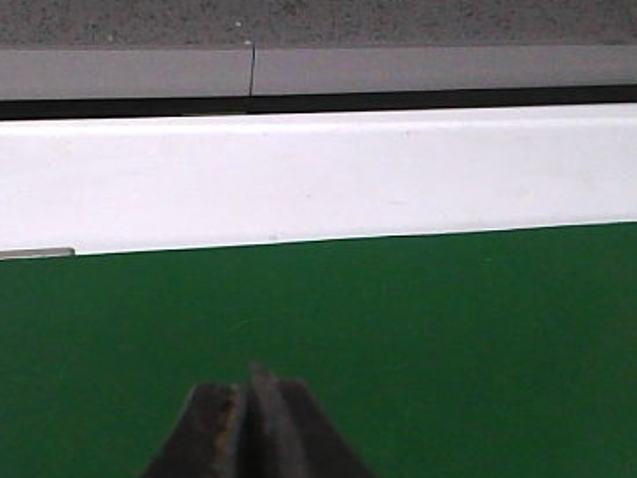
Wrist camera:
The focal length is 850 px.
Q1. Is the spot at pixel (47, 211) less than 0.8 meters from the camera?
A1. yep

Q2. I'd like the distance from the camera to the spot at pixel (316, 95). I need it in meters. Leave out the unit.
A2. 0.585

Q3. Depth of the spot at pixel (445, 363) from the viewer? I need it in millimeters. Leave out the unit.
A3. 359

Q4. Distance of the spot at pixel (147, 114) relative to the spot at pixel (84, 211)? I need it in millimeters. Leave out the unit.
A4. 100

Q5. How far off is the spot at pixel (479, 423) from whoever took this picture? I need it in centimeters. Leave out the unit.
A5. 34.0

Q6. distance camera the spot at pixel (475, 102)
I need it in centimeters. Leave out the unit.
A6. 60.7

